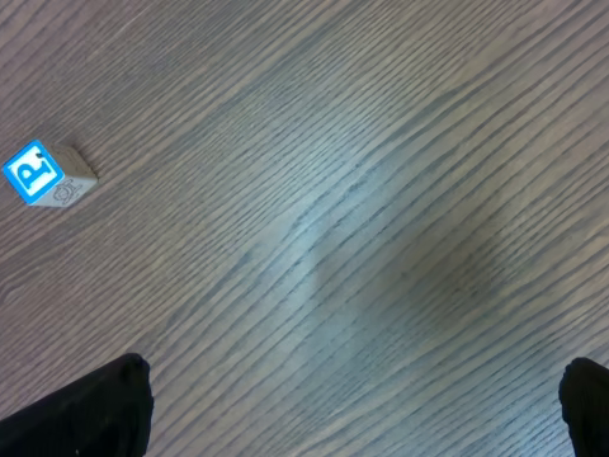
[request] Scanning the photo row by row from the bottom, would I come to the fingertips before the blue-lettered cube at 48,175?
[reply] Yes.
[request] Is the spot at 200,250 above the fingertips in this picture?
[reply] Yes.
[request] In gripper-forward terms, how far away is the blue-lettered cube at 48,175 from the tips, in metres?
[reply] About 0.166 m.
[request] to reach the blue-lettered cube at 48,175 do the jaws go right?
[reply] No.
